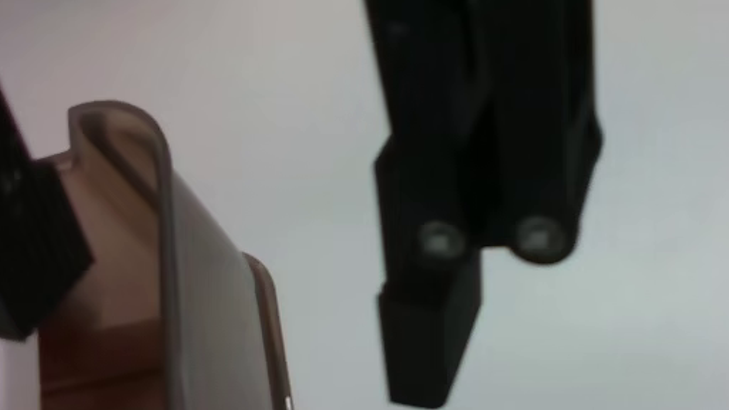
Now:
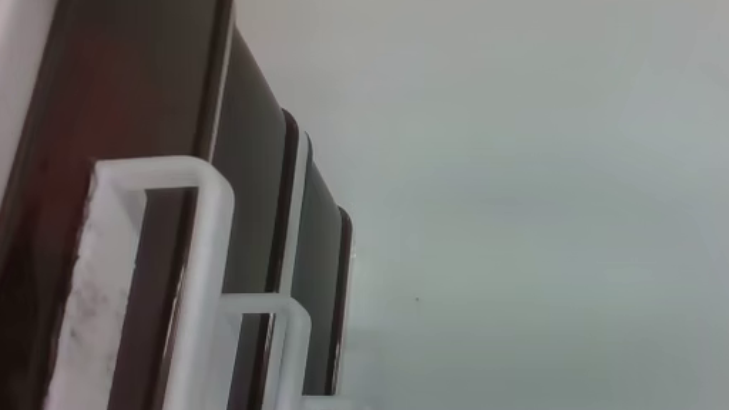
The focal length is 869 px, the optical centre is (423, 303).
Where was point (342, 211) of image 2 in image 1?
out of view
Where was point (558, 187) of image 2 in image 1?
[531, 348]
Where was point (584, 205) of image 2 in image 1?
[563, 363]
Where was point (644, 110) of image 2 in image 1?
[595, 248]
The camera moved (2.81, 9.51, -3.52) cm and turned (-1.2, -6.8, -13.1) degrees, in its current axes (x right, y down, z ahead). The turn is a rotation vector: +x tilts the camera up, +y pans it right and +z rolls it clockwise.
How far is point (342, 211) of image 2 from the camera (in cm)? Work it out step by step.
Same point in image 1: out of view, so can't triangulate
Depth ≈ 47.2 cm
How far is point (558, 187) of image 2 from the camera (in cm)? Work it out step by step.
Same point in image 1: (531, 348)
Lens distortion: small
With the camera's turn undone = (531, 348) rotated by (1.2, 6.8, 13.1) degrees = (625, 366)
Disparity in y = 366 − 187 = 179 px
Pixels from centre = 366 − 303 = 63 px
Depth = (focal length × move down − pixels from centre × move ahead) / disparity = (869 × 9.51 − 63 × (-3.52)) / 179 = (8264.19 − (-221.76)) / 179 = 8485.95 / 179 = 47.4 cm
